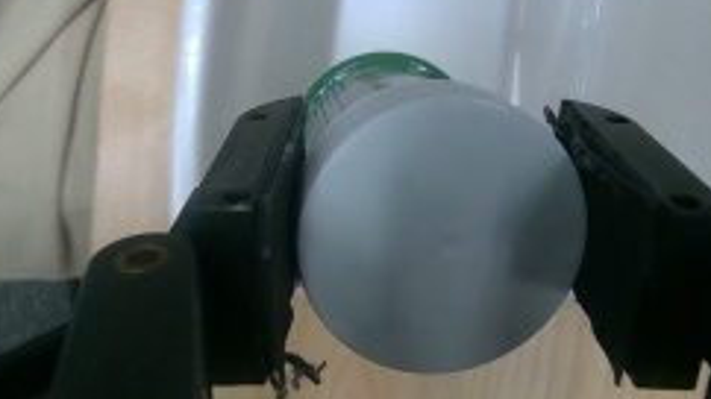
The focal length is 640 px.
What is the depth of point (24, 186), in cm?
32.2
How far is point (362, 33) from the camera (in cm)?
28.6
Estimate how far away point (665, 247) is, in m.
0.07
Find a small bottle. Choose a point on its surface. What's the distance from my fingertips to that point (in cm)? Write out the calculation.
Where the fingertips would meet: pixel (416, 159), depth ≈ 11.2 cm
Small bottle: pixel (442, 227), depth ≈ 8.3 cm
Forward = object depth - fingertip depth = 8.3 - 11.2 = -2.9 cm
Right of the fingertips ≈ 0.1 cm
Down from the fingertips ≈ 0.7 cm
Total distance = √(forward² + right² + down²) = √((-2.9)² + 0.1² + 0.7²) = 3.0 cm
